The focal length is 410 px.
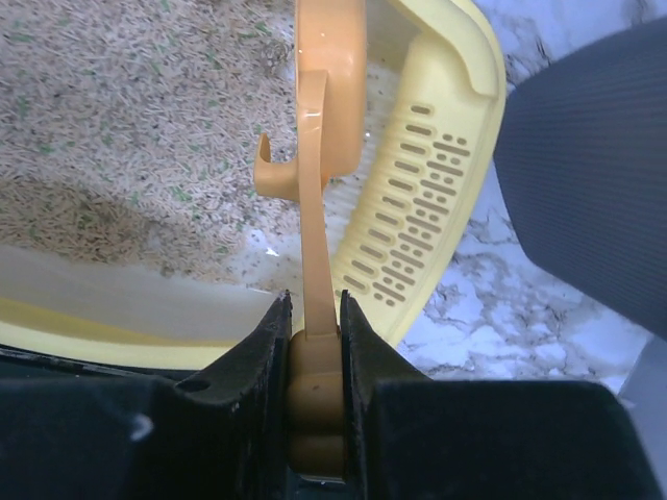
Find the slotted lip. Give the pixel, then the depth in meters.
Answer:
[417,208], 0.280 meters

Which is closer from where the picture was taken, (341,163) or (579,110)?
(341,163)

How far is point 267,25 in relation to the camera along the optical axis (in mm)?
290

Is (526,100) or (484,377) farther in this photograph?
(484,377)

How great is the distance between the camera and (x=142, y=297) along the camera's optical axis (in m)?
0.337

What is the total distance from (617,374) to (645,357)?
1.65 inches

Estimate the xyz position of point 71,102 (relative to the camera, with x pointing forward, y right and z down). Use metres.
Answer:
(0.277, -0.182, -0.103)

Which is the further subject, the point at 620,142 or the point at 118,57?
the point at 118,57

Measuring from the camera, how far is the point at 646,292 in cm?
25.7

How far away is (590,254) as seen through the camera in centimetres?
29.8

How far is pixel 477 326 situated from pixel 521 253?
8.6cm

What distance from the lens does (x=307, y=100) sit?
0.157 meters

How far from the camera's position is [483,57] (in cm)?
25.8

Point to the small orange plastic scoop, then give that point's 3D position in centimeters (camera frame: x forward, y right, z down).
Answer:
(330, 63), at (16.5, -0.2, -7.7)

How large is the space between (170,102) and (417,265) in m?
0.208

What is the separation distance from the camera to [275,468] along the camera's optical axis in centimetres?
9.0

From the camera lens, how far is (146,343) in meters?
0.263

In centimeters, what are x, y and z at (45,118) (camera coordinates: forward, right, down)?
(27.4, -19.8, -9.1)

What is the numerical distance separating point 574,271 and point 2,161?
0.432 meters
